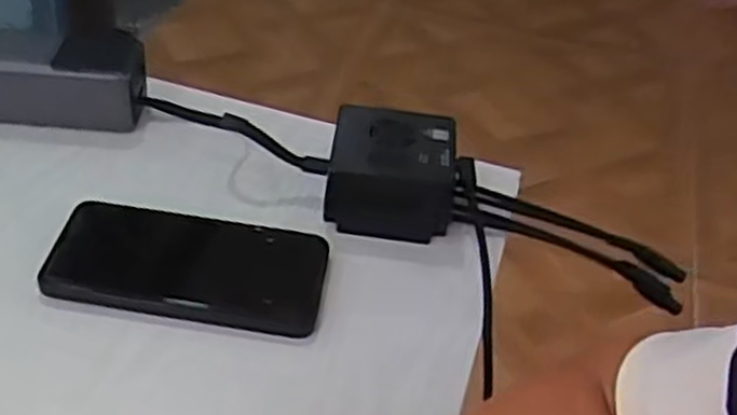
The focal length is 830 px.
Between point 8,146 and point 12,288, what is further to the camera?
point 8,146

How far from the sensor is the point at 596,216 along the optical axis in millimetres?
1988

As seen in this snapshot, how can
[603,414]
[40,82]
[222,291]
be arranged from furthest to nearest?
1. [40,82]
2. [222,291]
3. [603,414]

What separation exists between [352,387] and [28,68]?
311 millimetres

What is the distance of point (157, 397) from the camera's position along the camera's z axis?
418 millimetres

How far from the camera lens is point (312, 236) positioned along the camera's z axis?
0.513 m

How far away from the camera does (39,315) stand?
45.9 cm

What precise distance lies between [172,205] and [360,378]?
167 mm

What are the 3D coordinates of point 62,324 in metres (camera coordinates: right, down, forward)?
(-0.172, 0.066, 0.455)

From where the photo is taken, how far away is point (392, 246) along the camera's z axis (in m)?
0.526

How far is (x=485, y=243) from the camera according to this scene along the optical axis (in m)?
0.537

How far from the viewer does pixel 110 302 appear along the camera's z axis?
457 millimetres

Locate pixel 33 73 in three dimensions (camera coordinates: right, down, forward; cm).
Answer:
(-23.0, -9.2, 54.6)

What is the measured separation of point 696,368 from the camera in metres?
0.329

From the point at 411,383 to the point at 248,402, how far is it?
0.086 meters

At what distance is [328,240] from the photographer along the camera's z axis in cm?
52.0

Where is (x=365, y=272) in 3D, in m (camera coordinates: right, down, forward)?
(-0.003, 0.039, 0.506)

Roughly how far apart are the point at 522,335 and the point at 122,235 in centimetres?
118.8

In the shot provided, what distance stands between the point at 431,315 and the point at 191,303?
136 millimetres

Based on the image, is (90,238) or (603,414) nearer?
(603,414)

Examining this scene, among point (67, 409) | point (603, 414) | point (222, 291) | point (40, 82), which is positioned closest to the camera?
point (603, 414)

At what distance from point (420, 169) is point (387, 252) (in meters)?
0.057

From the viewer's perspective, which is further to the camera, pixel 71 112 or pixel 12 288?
pixel 71 112
